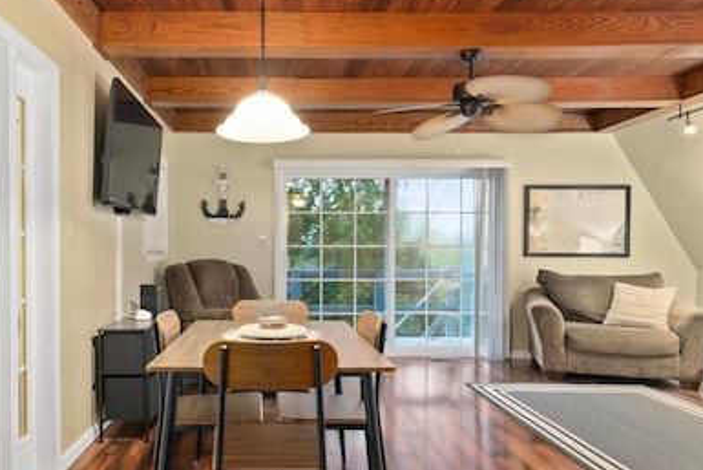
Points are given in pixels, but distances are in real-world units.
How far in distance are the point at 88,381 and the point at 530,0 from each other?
3.28 metres

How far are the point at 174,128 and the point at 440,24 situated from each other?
9.95ft

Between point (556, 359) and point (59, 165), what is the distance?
427 centimetres

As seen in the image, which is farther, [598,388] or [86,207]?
[598,388]

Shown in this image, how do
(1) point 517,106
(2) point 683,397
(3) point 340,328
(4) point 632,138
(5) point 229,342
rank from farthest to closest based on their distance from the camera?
(4) point 632,138
(2) point 683,397
(1) point 517,106
(3) point 340,328
(5) point 229,342

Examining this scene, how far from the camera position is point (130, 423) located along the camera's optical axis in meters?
3.47

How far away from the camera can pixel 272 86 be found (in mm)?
4552

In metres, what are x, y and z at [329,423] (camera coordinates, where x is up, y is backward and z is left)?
(-0.73, -2.14, 0.09)

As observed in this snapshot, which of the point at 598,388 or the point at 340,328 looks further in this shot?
the point at 598,388

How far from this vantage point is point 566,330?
5190 mm

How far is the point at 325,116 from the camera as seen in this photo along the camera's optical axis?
220 inches

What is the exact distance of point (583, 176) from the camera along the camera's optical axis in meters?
6.22

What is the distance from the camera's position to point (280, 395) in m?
2.47

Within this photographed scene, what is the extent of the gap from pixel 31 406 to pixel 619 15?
12.6 ft

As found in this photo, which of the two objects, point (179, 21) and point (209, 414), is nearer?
point (209, 414)

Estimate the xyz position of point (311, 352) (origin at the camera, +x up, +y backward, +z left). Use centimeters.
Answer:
(-37, -173, 13)

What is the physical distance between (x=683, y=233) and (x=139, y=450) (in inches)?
223

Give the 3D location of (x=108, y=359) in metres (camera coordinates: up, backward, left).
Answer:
(-0.72, -3.05, 1.41)

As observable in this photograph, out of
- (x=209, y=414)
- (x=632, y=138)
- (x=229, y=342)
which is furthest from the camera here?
(x=632, y=138)

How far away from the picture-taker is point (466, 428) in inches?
143

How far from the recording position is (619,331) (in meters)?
5.08

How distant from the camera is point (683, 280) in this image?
6.36 m

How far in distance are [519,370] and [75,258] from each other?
4211 mm
